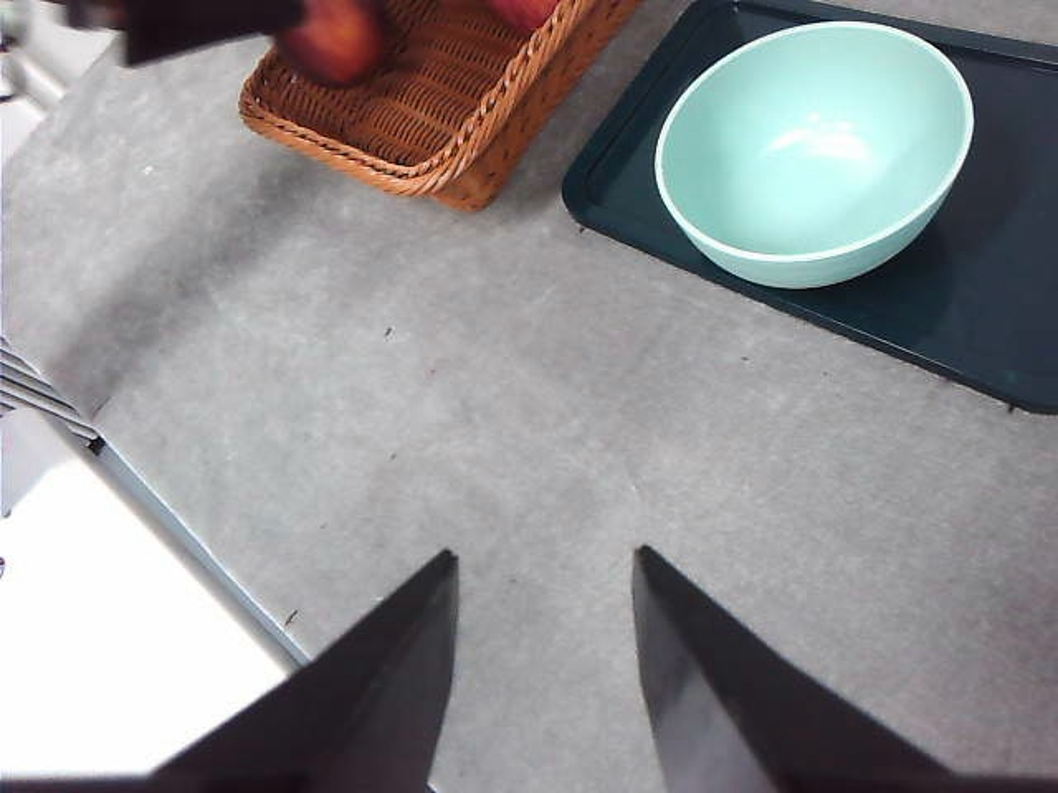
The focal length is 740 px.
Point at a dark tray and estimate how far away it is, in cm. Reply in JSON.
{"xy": [992, 316], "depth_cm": 30.0}
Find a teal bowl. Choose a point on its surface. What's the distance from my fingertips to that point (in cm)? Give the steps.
Where the fingertips would meet: pixel (548, 573), depth: about 12.3 cm
Teal bowl: pixel (814, 149), depth: about 35.5 cm
Ahead = object depth - fingertip depth = 35.5 - 12.3 = 23.2 cm
Right of the fingertips: about 12.8 cm
Down from the fingertips: about -14.6 cm
Straight-line distance = sqrt(ahead^2 + right^2 + down^2) = sqrt(23.2^2 + 12.8^2 + (-14.6)^2) = 30.3 cm
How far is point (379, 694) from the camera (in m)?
0.081
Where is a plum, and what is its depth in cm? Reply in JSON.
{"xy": [334, 37], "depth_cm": 40.4}
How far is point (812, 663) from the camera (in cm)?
27.6
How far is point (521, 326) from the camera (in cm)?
38.5
